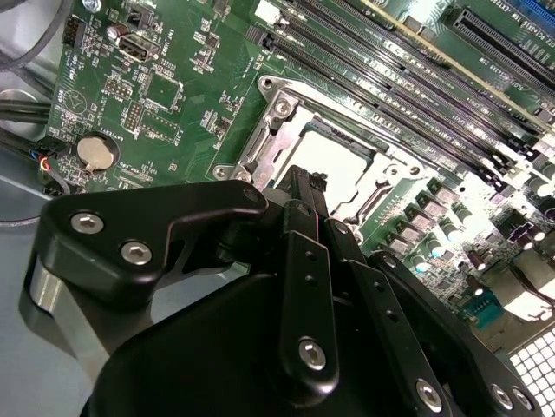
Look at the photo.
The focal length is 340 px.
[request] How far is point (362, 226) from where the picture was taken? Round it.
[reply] 21 cm, roughly.
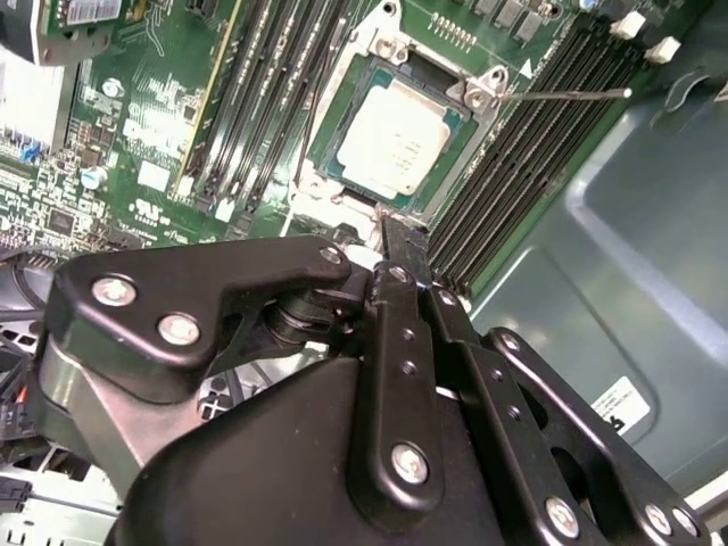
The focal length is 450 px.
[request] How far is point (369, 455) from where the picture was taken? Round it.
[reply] 6 cm, roughly.
